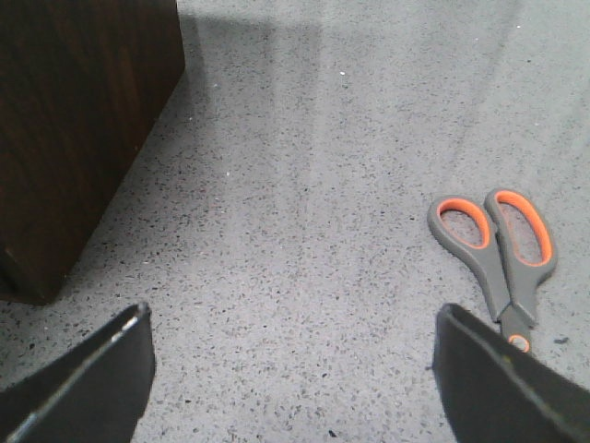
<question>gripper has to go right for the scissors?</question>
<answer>yes</answer>
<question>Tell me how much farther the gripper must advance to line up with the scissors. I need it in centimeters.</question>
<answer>14.2 centimetres</answer>
